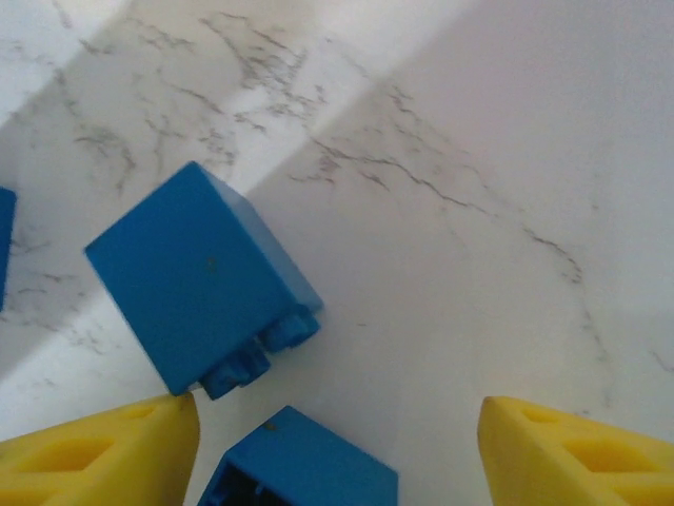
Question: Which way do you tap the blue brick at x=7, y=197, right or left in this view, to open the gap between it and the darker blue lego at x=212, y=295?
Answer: left

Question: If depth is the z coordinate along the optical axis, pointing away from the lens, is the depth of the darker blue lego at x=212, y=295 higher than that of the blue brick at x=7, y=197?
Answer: no

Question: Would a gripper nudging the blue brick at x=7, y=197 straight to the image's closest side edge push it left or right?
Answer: left

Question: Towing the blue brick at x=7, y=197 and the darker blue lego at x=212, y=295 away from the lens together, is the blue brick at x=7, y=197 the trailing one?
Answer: no

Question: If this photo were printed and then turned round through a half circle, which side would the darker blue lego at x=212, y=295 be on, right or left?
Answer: right

